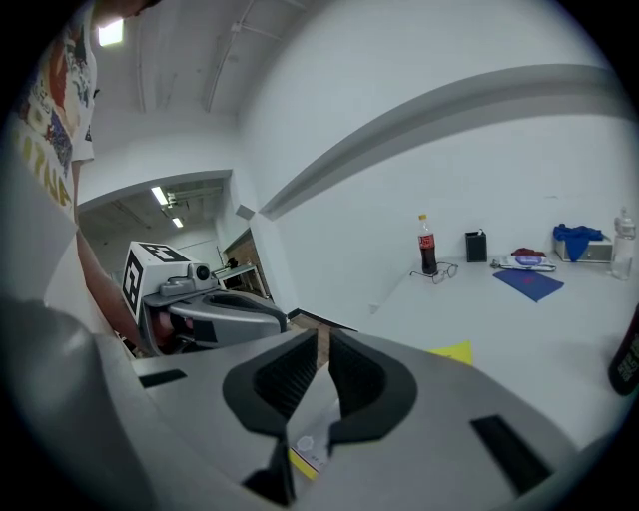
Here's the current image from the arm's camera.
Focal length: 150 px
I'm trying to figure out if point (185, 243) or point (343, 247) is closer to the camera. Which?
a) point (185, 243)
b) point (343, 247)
b)
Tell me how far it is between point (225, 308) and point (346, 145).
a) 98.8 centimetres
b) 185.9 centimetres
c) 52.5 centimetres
a)
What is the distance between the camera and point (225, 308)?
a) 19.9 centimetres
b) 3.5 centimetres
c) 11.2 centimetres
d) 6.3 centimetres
c)
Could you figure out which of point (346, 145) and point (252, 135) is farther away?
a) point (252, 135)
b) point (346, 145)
a)
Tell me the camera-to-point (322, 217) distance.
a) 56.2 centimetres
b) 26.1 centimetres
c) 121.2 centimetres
c)
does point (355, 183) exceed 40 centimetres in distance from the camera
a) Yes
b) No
a)
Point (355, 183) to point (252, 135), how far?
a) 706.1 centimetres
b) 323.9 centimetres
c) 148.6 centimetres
c)
